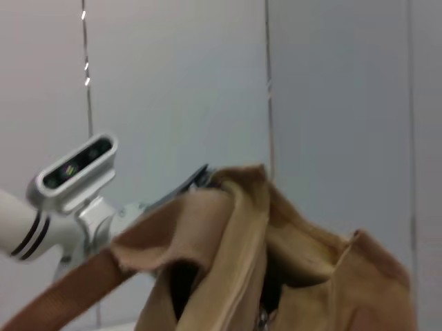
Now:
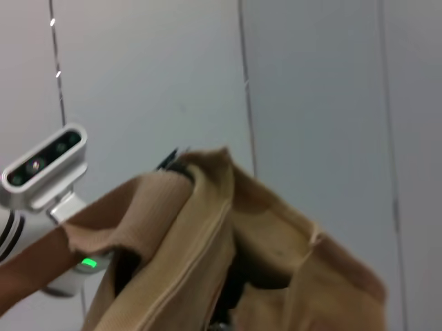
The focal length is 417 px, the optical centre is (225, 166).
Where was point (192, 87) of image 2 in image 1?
[215, 87]
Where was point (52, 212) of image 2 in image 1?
[81, 215]
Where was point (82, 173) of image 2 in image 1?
[111, 178]
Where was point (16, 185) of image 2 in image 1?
[50, 188]
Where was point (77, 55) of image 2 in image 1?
[105, 50]
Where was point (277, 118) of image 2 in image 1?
[299, 123]
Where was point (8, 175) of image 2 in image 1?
[44, 178]
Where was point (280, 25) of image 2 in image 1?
[307, 31]
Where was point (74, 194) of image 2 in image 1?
[102, 198]
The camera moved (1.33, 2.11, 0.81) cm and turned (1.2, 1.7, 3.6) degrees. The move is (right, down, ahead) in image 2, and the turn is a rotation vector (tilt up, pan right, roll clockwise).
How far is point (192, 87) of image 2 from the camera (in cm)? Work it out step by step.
Same point in image 1: (215, 87)
Lens distortion: small
With the camera's turn undone = (215, 87) rotated by (-1.2, -1.7, -3.6) degrees = (198, 97)
Shift in y = 97 - 87 = 10 px
Pixels from centre = 97 - 166 = -69 px
Depth = (focal length × move down - pixels from centre × move ahead) / shift = (417 × 2.11 - (-69) × 0.81) / 10 = (879.87 - (-55.89)) / 10 = 935.76 / 10 = 93.6 cm
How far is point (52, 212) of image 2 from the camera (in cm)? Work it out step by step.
Same point in image 1: (81, 215)
Lens distortion: small
With the camera's turn undone = (81, 215) rotated by (-1.2, -1.7, -3.6) degrees = (70, 234)
Shift in y = 234 - 212 = 22 px
Pixels from centre = 234 - 166 = 68 px
Depth = (focal length × move down - pixels from centre × move ahead) / shift = (417 × 2.11 - 68 × 0.81) / 22 = (879.87 - 55.08) / 22 = 824.79 / 22 = 37.5 cm
